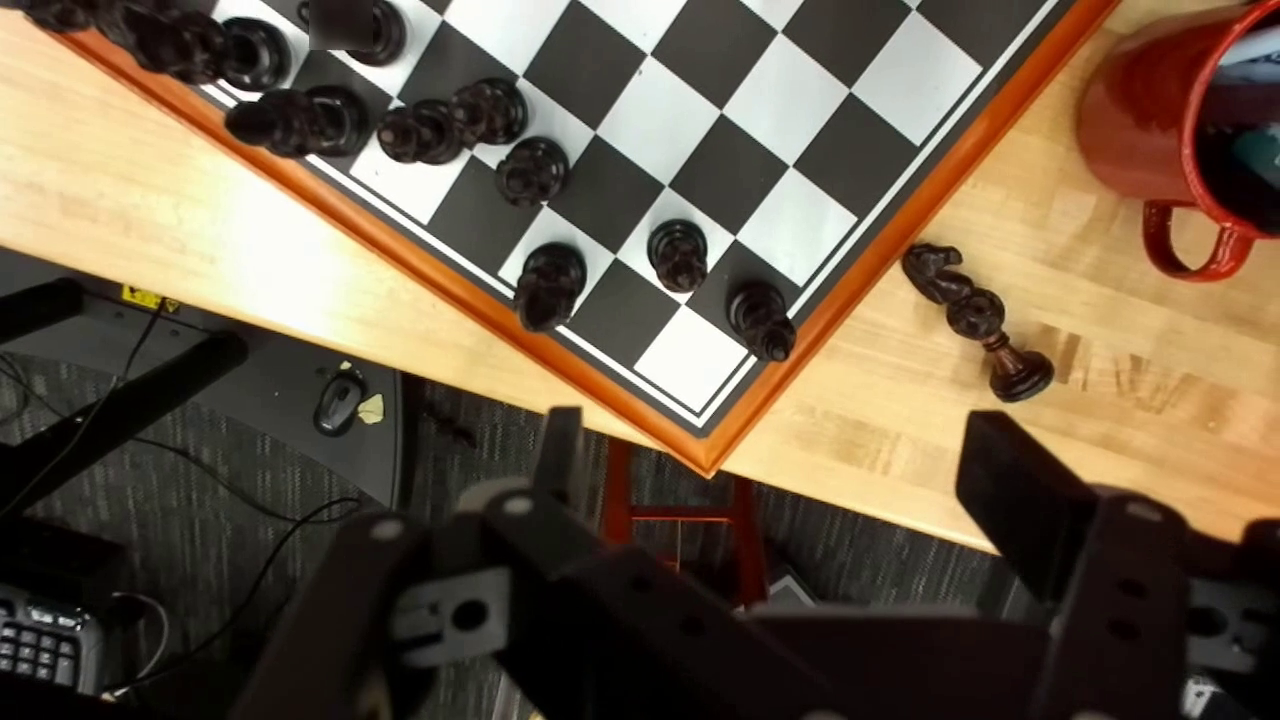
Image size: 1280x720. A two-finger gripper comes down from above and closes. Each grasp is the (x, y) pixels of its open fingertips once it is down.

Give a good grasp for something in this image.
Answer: [[269, 81], [297, 169]]

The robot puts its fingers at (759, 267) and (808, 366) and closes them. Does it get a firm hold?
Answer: Yes

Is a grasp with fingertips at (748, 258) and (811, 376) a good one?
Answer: Yes

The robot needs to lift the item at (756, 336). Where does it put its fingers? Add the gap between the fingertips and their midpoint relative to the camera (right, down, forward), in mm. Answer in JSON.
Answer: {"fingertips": [[691, 353], [843, 301]], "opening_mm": 68, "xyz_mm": [54, -14, 314]}

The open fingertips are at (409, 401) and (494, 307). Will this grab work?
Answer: No

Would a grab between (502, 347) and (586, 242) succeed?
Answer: Yes

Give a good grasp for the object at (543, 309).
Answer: [[536, 335], [555, 255]]

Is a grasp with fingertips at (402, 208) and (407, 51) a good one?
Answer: Yes

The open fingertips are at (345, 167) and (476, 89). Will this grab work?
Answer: No

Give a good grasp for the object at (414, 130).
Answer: [[405, 77], [428, 186]]

